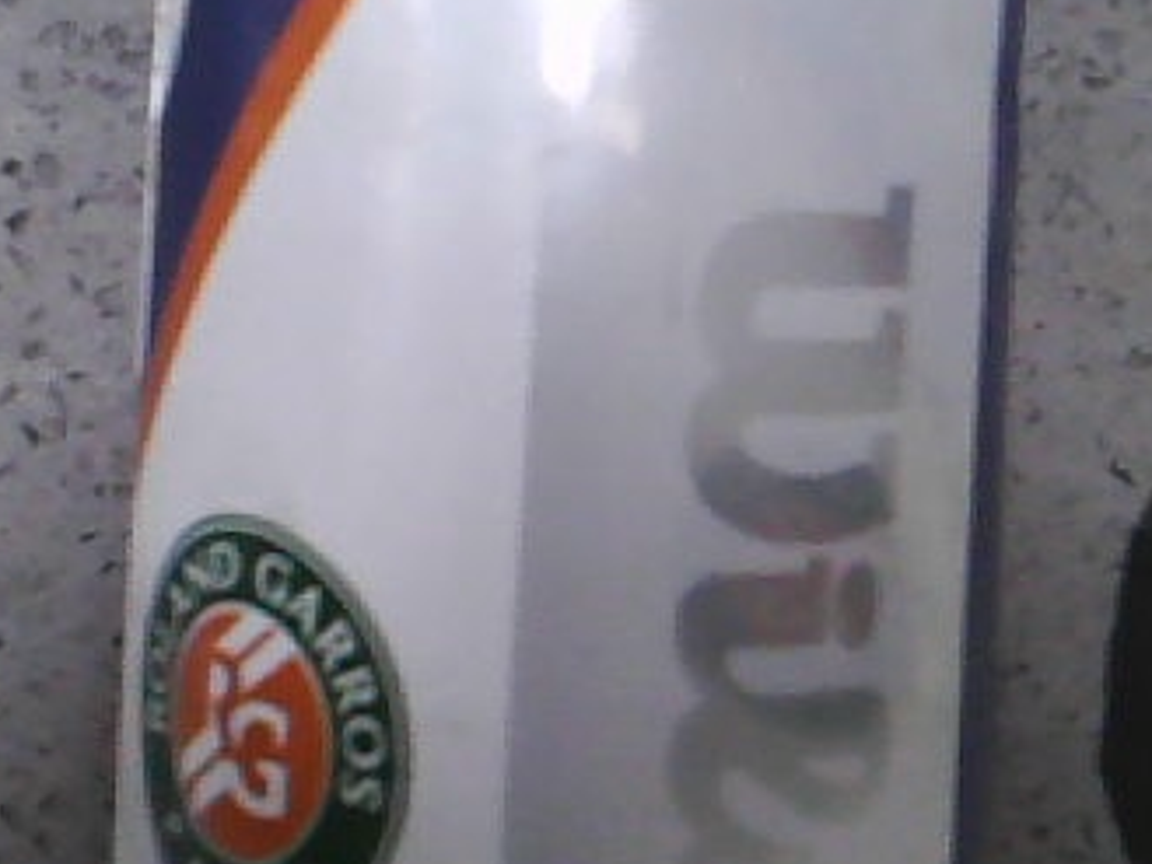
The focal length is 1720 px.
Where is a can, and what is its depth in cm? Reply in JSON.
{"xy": [583, 103], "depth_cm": 9.5}
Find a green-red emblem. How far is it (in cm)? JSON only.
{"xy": [274, 736], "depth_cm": 10.0}
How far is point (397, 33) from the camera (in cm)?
9.5
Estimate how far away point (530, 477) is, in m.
0.096
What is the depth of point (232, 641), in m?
0.100
